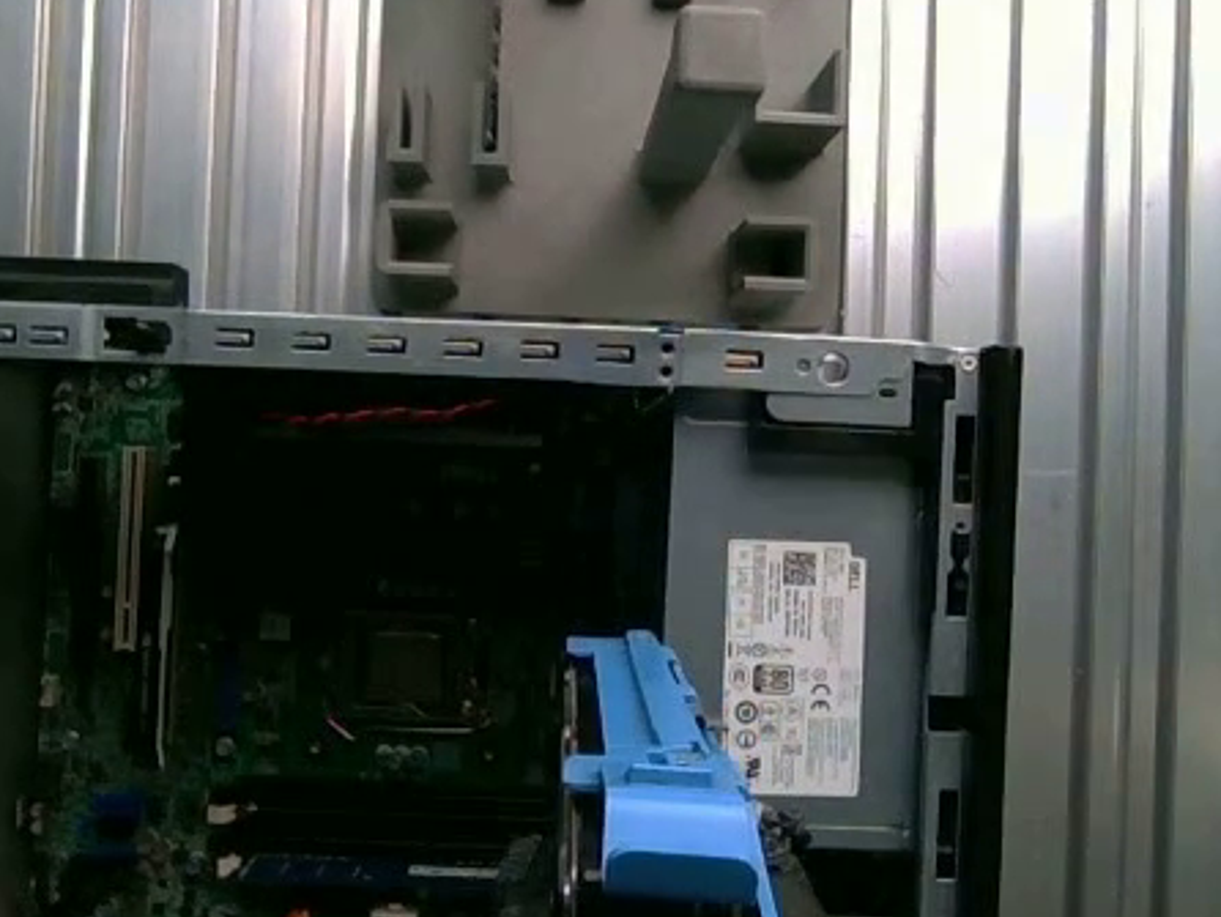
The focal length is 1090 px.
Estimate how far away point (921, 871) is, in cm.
32.1
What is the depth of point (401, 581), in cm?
46.4
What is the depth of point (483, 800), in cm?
46.1
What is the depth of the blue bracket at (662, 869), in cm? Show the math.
Actual span: about 1.8 cm
Edge pixels: (602, 876), (763, 859)
Apparent span = sqrt((763 - 602)^2 + (876 - 859)^2) = 162 px
Depth = focal length * actual span / apparent span = 1090 * 1.8 / 162 = 12.1 cm
